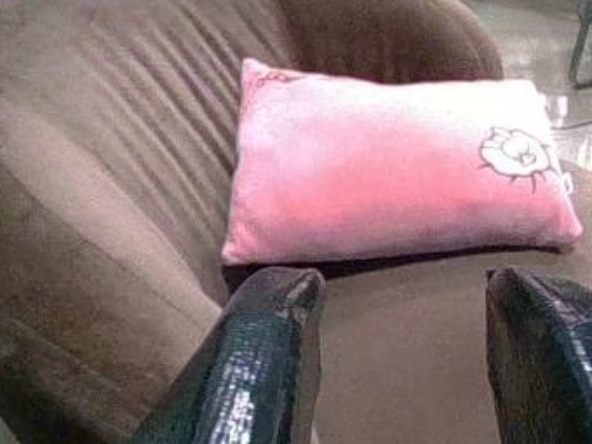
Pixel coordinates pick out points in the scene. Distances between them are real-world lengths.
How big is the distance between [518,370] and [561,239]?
2.349 ft

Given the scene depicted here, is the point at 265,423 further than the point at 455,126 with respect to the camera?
No

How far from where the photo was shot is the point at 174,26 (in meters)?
0.843

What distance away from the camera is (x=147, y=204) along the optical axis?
70.2 centimetres

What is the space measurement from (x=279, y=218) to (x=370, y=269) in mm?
130

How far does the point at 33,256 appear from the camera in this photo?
0.483 metres

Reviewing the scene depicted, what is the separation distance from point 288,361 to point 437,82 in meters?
0.833

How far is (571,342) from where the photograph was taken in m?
0.073

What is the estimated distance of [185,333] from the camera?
0.471m

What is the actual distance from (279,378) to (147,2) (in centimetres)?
82.7

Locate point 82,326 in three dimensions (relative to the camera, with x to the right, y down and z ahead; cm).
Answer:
(-13.4, 6.6, 45.6)

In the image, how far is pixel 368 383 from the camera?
2.204 feet

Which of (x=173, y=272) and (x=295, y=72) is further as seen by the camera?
(x=295, y=72)

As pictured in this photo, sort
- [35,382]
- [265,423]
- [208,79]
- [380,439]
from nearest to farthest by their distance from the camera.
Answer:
[265,423], [35,382], [380,439], [208,79]

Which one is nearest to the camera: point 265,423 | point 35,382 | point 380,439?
point 265,423

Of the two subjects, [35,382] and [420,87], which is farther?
[420,87]

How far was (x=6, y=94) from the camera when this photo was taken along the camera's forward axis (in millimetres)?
632

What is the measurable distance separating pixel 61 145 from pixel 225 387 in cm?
59.0

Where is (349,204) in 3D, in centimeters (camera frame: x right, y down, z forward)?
(5.7, -1.7, 75.4)

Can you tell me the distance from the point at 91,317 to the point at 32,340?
1.45 inches

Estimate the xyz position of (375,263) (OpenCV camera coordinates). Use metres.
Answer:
(0.092, 0.050, 0.815)

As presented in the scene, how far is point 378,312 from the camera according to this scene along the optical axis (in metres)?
0.748

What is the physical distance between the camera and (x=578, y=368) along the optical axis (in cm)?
6.9
